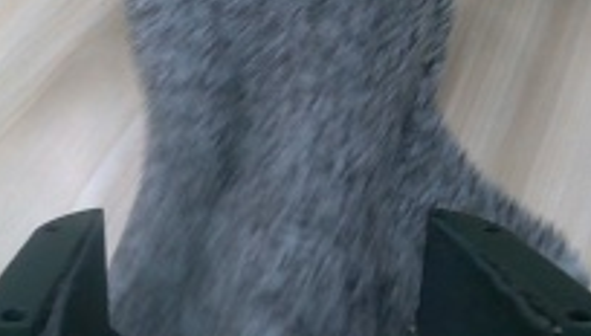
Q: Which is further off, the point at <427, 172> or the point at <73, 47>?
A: The point at <73, 47>.
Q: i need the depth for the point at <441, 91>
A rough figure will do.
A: Approximately 196 millimetres.
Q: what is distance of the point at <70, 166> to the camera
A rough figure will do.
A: Approximately 165 millimetres.
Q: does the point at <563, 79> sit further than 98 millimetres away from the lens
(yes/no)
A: Yes.
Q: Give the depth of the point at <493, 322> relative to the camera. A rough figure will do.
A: Approximately 80 millimetres.
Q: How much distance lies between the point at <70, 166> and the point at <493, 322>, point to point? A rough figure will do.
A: Approximately 122 millimetres.
